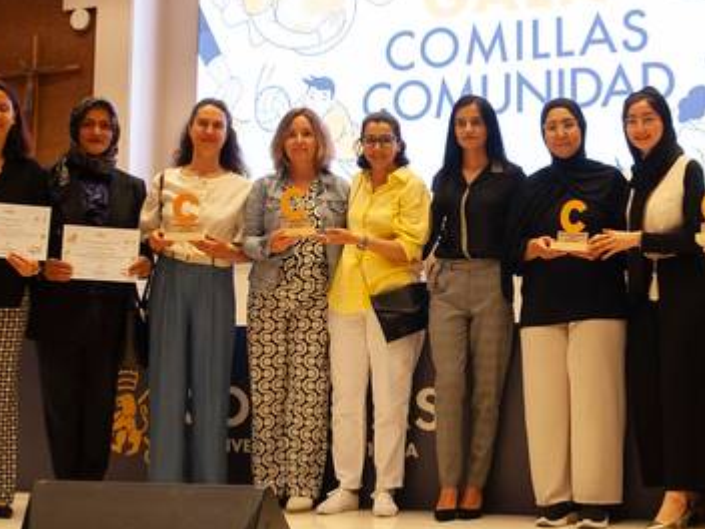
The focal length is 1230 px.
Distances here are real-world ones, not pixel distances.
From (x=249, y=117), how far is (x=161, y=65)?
0.89 metres

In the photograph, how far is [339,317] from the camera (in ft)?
15.1

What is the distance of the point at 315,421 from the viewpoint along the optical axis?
4.65 metres

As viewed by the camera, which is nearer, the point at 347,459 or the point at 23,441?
the point at 347,459

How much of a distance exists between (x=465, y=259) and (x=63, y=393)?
1558mm

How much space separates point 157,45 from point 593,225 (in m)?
5.12

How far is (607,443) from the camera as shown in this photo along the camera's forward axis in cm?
408

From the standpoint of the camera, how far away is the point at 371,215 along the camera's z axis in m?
4.58

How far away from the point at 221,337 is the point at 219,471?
1.64 ft

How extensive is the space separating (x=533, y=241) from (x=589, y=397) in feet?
1.86

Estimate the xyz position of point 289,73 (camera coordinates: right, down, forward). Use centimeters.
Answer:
(-39, -122, 795)

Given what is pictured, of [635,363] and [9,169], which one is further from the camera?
[9,169]

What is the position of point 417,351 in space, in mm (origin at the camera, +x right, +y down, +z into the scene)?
(249, 326, 4634)

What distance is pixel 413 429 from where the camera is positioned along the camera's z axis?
474 cm

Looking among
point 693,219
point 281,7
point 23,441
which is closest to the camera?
point 693,219

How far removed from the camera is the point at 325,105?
25.5 feet

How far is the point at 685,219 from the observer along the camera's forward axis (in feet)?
12.9

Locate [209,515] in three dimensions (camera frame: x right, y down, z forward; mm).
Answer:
(-248, 446, 2260)

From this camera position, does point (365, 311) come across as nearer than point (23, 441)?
Yes

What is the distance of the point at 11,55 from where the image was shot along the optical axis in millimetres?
8887

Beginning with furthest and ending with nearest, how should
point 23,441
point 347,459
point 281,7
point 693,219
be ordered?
1. point 281,7
2. point 23,441
3. point 347,459
4. point 693,219

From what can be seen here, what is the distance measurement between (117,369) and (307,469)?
81 cm

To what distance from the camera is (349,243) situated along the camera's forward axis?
4.57 m
